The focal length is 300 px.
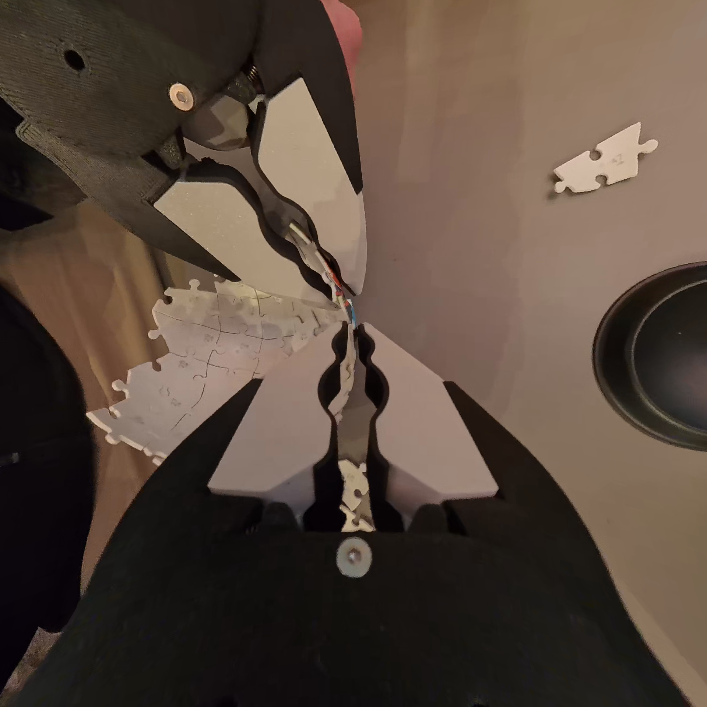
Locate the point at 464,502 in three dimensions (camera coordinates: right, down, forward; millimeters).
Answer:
(23, 31, 62)

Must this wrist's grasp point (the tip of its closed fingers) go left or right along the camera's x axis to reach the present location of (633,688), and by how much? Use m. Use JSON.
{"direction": "right", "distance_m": 0.035}

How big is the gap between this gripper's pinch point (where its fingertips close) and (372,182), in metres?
0.11

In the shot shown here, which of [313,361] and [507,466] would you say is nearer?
[507,466]

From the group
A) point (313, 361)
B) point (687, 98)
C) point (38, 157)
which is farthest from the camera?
point (38, 157)

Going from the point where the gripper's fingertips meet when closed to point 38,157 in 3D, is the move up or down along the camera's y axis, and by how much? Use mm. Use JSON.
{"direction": "up", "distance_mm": 812}

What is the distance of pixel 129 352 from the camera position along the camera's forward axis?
0.843 feet

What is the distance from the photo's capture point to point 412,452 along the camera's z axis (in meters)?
0.07

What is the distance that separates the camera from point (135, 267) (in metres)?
0.25

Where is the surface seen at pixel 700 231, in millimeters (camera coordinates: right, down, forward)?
(171, -60, 146)

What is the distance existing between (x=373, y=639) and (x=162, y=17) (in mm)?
135

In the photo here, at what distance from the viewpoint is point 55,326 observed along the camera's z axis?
0.27 metres

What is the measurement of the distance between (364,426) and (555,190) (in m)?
0.17

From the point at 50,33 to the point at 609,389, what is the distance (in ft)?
0.79

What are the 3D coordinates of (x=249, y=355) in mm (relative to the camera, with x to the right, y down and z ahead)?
(-69, 1, 197)

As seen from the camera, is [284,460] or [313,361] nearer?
[284,460]

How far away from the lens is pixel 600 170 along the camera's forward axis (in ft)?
0.51

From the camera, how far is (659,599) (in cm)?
15.1

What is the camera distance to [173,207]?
0.344 ft

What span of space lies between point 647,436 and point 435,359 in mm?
112

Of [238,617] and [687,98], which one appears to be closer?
[238,617]

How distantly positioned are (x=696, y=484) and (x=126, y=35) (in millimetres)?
277

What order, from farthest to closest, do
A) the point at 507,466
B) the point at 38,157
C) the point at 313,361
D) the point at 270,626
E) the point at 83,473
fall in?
1. the point at 38,157
2. the point at 83,473
3. the point at 313,361
4. the point at 507,466
5. the point at 270,626

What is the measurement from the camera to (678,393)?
0.14 m

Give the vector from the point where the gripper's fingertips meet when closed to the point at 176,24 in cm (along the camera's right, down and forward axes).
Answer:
(-4.5, -6.7, -7.8)

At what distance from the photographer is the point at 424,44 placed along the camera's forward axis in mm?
183

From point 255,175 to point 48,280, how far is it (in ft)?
0.75
